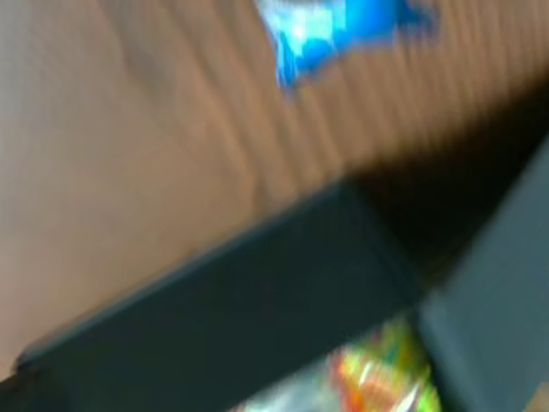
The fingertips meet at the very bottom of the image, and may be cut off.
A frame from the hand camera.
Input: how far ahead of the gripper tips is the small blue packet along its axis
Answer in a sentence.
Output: Only counting the approach direction, the small blue packet is forward of the fingertip plane by 0.090 m.
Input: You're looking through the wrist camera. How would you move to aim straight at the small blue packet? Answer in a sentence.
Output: The end effector points straight at the small blue packet after shifting 0.005 m to the right and 0.056 m up.
